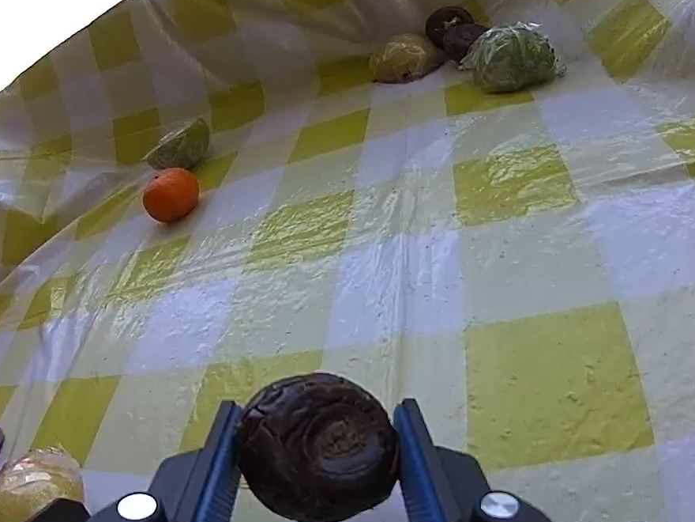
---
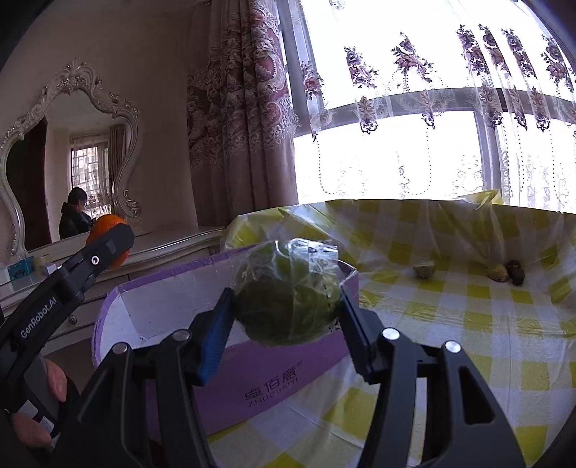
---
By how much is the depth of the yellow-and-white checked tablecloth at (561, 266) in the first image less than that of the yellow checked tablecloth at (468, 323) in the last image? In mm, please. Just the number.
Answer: 83
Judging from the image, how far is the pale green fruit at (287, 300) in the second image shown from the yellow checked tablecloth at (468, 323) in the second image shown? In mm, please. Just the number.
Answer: 356
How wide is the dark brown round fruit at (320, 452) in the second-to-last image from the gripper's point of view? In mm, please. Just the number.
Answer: 38
